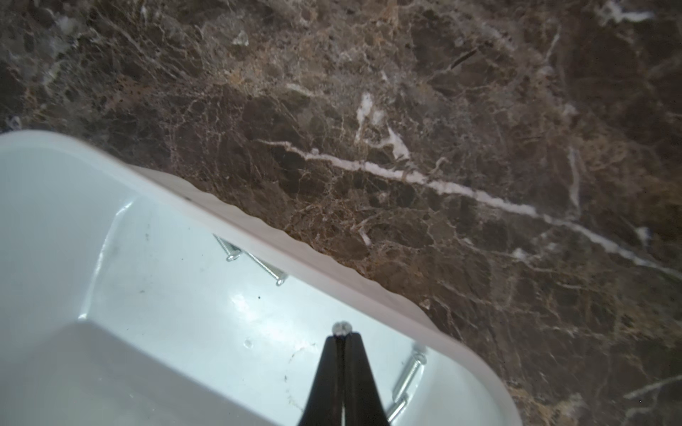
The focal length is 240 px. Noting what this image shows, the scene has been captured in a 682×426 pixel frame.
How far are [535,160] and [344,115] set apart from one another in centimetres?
11.7

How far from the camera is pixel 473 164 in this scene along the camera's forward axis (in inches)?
5.68

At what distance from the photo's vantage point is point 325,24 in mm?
143

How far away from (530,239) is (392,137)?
0.102 m

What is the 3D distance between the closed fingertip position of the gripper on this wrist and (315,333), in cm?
6.3

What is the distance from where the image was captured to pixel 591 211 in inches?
5.61

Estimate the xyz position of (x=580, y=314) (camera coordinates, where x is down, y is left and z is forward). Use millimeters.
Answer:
(58, -149, 147)

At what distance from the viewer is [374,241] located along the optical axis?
0.150 metres

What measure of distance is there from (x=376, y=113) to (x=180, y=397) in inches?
8.34

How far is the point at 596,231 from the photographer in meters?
0.143

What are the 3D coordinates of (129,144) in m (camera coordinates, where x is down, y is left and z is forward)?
(-0.042, 0.134, 0.153)

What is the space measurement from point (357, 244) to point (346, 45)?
0.112 m

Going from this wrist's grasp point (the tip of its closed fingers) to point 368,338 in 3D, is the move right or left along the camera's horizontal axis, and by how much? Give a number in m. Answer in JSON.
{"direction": "right", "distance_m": 0.019}

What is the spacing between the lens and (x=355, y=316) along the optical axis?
0.150m

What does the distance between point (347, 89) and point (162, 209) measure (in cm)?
13.5

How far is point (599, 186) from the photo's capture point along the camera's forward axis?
0.464 ft

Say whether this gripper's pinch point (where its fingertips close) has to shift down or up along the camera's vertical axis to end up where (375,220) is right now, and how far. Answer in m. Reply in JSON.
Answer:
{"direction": "up", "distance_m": 0.047}

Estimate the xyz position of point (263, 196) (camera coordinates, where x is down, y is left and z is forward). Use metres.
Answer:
(-0.010, 0.047, 0.152)

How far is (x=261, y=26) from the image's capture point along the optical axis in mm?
145

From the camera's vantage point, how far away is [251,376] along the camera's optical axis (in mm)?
157

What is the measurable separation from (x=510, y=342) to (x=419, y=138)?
0.132m

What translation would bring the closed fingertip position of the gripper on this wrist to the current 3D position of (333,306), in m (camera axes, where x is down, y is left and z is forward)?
(0.004, 0.003, 0.055)
